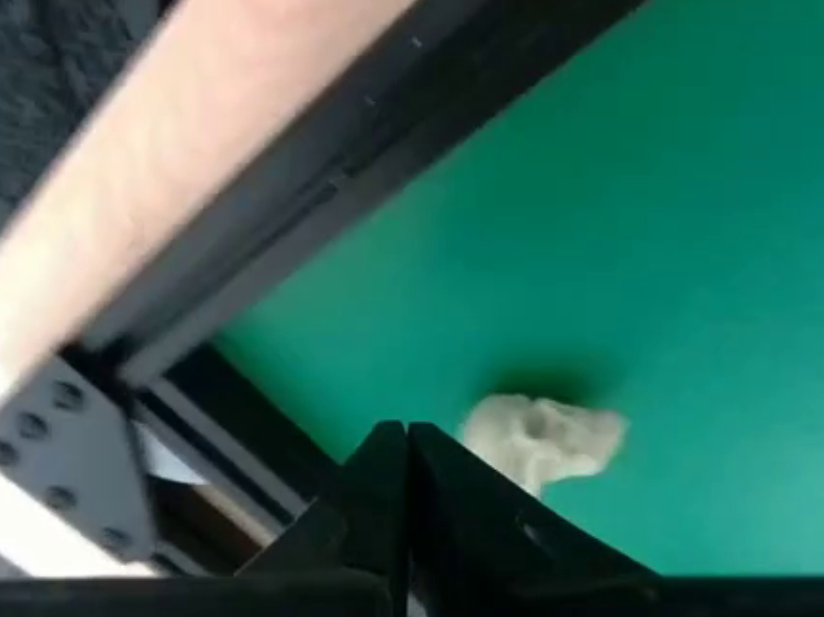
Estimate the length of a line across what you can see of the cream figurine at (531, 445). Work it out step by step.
Physical size ≈ 3.4 cm
Edges: (460, 432), (611, 460)
Size in pixels = √((611 - 460)² + (460 - 432)²) = 154 px
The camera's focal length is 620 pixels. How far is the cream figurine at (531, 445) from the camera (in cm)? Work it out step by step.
Depth = focal length × physical size / size in pixels = 620 × 3.4 / 154 = 13.7 cm
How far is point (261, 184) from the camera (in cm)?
11.3
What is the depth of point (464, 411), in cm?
15.2
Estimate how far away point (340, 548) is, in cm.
6.3
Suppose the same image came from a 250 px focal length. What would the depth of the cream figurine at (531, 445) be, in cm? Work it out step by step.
Depth = focal length × physical size / size in pixels = 250 × 3.4 / 154 = 5.5 cm
